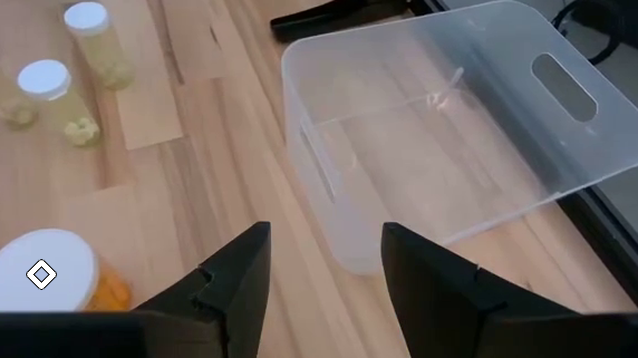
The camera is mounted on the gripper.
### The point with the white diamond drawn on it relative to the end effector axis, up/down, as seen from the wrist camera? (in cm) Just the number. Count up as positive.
-3.9

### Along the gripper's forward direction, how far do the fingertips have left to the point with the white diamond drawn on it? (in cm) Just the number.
3.3

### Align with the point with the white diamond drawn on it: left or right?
left

